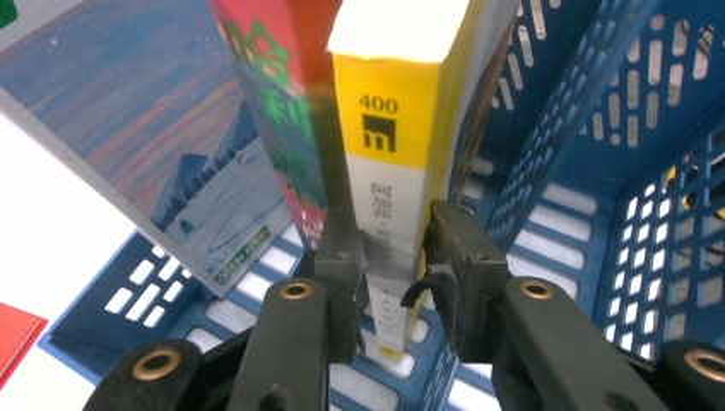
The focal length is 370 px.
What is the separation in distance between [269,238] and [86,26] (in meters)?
0.17

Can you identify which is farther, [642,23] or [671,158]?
[671,158]

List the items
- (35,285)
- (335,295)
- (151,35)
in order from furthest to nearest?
(35,285), (151,35), (335,295)

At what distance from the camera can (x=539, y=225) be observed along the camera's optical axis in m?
0.27

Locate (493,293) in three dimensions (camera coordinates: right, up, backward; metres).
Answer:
(0.027, -0.017, -0.074)

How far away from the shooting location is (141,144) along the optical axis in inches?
5.70

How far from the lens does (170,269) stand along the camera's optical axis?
0.824 ft

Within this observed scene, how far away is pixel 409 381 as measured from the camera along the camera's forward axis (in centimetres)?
22.7

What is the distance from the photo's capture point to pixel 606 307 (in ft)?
0.74

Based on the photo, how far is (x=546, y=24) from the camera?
0.20 m

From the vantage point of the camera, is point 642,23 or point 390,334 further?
point 390,334

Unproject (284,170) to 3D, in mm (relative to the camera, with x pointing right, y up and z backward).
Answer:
(-20, 10, -98)

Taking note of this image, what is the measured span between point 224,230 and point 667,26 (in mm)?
255

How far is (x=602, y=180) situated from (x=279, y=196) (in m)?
0.24

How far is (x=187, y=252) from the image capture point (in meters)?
0.20

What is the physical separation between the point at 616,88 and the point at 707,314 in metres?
0.13

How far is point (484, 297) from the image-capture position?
75 millimetres

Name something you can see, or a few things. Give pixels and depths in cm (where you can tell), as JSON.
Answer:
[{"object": "yellow-spined book", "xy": [389, 129]}, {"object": "blue landscape cover", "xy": [129, 110], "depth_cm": 13.4}]
